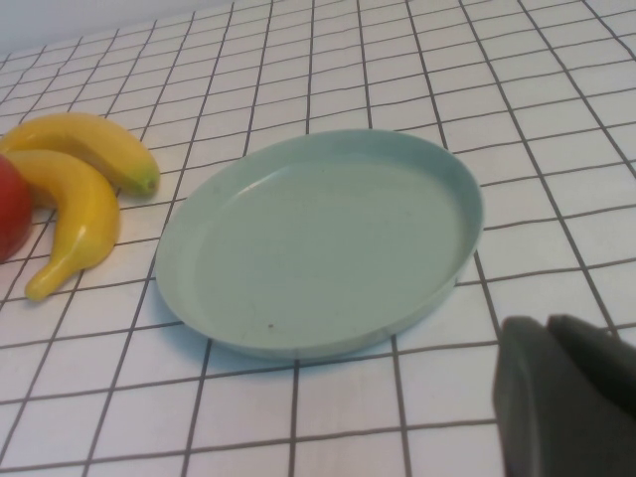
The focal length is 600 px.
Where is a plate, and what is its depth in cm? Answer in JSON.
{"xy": [325, 240], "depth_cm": 34.3}
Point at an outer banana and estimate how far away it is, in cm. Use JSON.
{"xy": [58, 178], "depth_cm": 40.1}
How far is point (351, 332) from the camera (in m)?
0.287
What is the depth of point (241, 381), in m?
0.283
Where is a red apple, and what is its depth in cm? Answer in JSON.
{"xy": [18, 216], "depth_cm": 39.9}
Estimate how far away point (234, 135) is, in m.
0.465
